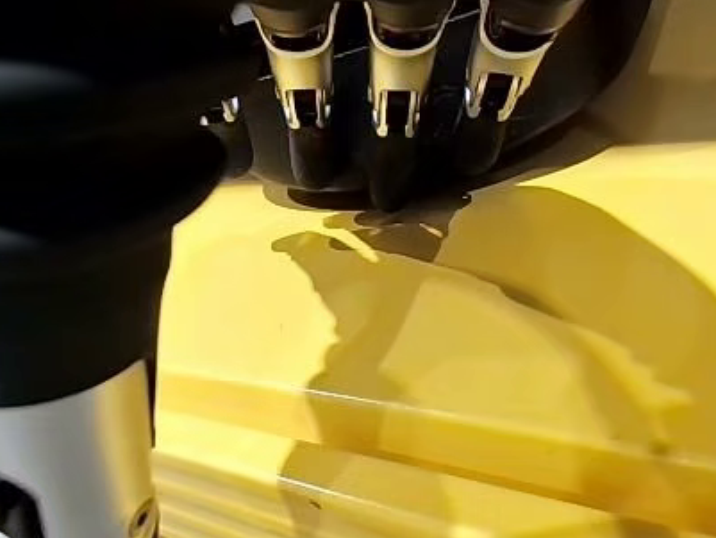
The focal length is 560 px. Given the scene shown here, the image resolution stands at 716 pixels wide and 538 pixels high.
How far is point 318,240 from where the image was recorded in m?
0.19

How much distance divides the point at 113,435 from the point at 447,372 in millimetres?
76

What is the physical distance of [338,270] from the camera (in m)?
0.17

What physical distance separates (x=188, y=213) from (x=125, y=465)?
0.04 m

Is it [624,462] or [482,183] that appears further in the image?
[482,183]

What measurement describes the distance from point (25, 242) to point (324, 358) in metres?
0.10

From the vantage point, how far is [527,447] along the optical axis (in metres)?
0.11

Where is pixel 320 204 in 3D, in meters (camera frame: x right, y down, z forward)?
(-0.013, -0.023, 0.201)

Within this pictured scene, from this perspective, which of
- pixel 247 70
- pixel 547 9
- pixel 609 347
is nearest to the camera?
pixel 247 70

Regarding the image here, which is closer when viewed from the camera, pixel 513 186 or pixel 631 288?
pixel 631 288

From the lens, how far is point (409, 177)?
0.17 m

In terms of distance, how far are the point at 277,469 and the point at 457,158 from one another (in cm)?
10.2

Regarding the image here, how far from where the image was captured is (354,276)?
0.17 meters

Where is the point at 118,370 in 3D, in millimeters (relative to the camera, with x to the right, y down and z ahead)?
(-30, 13, 71)

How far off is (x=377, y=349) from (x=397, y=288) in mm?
23

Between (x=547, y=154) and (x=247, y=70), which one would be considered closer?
(x=247, y=70)

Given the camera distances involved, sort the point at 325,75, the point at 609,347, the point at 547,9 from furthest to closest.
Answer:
1. the point at 325,75
2. the point at 609,347
3. the point at 547,9

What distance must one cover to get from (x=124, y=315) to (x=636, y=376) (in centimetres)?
9.8

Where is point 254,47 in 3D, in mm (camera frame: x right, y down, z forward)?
(-12, -25, 63)

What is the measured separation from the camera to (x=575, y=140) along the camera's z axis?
17.7 cm

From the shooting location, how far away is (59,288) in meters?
0.06

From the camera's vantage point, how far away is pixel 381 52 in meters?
0.13

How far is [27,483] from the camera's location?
0.07m
